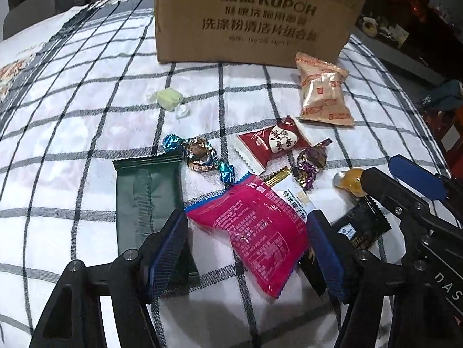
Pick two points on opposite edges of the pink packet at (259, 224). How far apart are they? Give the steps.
Actual span ≈ 4.0 cm
Edges: (234, 250), (283, 200)
Span in pixels = √((283 − 234)² + (250 − 200)²) = 70 px
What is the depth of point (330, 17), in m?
0.186
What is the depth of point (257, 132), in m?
0.161
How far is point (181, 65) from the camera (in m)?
0.221
